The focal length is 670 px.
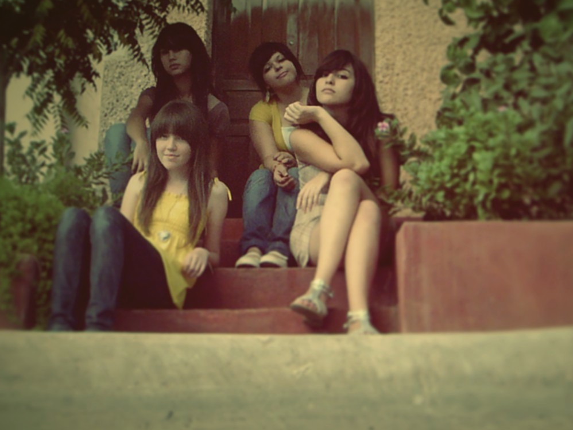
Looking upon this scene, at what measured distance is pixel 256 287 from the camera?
232cm

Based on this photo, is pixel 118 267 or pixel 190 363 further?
pixel 118 267

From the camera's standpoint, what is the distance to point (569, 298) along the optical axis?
1667 millimetres

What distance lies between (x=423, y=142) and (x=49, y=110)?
149 centimetres

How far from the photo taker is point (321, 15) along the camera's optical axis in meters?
4.22

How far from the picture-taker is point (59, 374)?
171cm

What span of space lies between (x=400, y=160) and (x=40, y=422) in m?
1.46

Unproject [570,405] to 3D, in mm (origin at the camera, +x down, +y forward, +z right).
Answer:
(448, 1520, 668)

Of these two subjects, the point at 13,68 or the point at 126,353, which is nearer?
the point at 126,353

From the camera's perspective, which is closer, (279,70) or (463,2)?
(463,2)

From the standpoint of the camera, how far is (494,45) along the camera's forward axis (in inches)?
85.7

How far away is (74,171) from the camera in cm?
251

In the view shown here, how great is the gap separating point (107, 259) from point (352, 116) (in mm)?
1066

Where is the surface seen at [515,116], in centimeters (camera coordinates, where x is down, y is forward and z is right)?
(-28, 190, 66)

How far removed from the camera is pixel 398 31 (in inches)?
153

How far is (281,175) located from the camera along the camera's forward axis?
272cm

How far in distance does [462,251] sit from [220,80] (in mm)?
2649

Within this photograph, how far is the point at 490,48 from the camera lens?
7.19ft

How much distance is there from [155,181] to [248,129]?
163 centimetres

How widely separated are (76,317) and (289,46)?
2.61 metres

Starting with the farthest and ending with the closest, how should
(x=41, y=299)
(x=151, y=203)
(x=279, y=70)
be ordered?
1. (x=279, y=70)
2. (x=151, y=203)
3. (x=41, y=299)

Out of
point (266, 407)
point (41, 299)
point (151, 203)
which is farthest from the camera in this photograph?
point (151, 203)

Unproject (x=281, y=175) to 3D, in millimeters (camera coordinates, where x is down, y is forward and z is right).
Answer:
(-156, 2723, -17)
